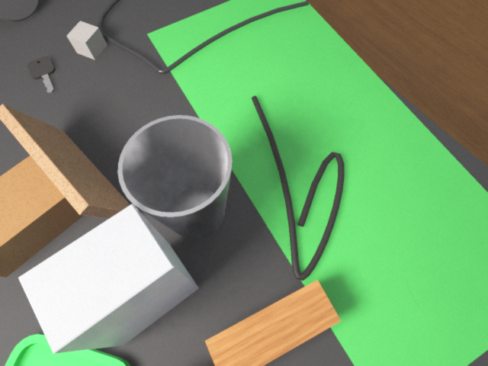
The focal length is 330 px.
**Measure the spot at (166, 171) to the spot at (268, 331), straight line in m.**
0.154

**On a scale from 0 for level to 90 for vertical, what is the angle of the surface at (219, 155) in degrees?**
83

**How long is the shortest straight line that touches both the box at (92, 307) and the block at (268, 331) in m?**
0.040

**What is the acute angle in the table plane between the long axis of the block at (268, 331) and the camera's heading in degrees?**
65

